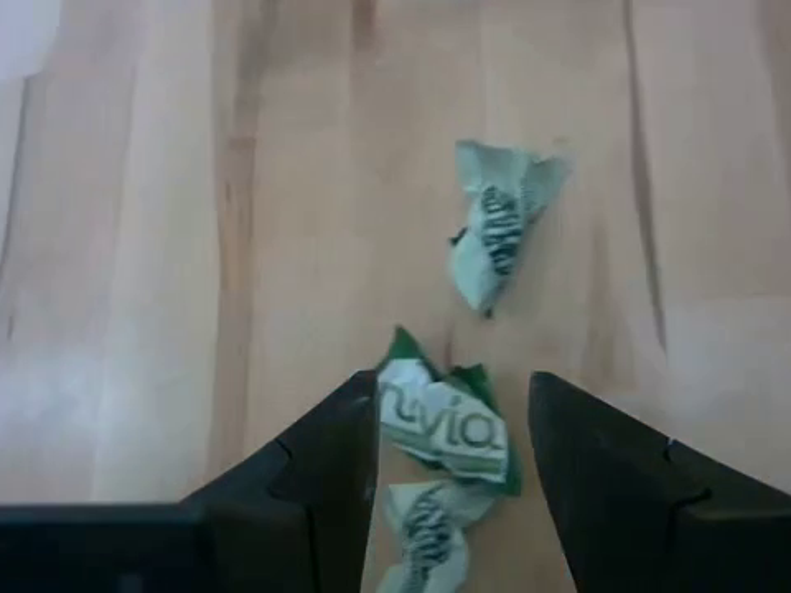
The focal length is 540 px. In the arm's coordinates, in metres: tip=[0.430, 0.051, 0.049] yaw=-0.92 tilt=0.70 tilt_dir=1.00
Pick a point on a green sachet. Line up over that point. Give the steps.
Green sachet: at (437, 430)
Going straight down, the gripper lands at: (487, 414)
Gap right in the picture ≈ -0.014 m
Gap up in the picture ≈ -0.005 m
Picture right, in the arm's axes = (cos(yaw), sin(yaw)) = (cos(-0.92), sin(-0.92)) = (0.606, -0.796)
Picture up, in the arm's axes = (-sin(yaw), cos(yaw)) = (0.796, 0.606)
Move = gap right · picture right + gap up · picture up = -0.014 · (0.606, -0.796) + (-0.005) · (0.796, 0.606) = (-0.012, 0.008) m
New position = tip + move = (0.430, 0.051) + (-0.012, 0.008) = (0.418, 0.059) m
Length of the move = √((-0.012)² + 0.008²) = 0.014 m
Lined up before moving (within 0.02 m)? 0.014 < 0.02, so yes
